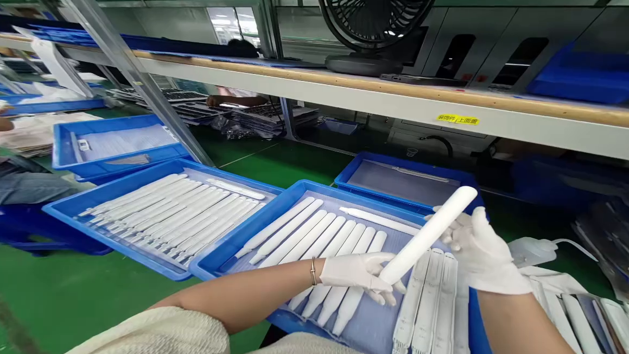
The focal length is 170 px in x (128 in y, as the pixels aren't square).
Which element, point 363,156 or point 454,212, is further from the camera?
point 363,156

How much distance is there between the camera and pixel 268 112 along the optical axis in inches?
47.92

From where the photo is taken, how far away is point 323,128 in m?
1.905

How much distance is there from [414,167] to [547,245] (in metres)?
0.559

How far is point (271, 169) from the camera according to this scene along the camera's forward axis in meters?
1.224

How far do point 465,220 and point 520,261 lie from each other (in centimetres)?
34.3

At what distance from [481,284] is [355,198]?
0.391 meters

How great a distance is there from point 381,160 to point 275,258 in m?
0.710

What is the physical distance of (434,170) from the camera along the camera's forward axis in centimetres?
73.5

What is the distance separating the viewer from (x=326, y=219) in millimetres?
499

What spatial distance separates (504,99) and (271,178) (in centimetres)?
120.2

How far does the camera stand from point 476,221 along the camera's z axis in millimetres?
218

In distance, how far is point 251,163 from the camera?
1.220 meters

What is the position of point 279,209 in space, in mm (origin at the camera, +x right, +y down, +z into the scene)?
(-100, 130, 534)

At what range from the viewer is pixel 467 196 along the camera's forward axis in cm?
23.6

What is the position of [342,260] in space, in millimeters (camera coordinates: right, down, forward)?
(49, 191, 280)

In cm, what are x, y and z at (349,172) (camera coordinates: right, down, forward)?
(16.5, -2.7, 76.9)

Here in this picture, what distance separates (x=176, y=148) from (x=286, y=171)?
21.68 inches

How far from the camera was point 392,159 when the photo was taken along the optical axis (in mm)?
815
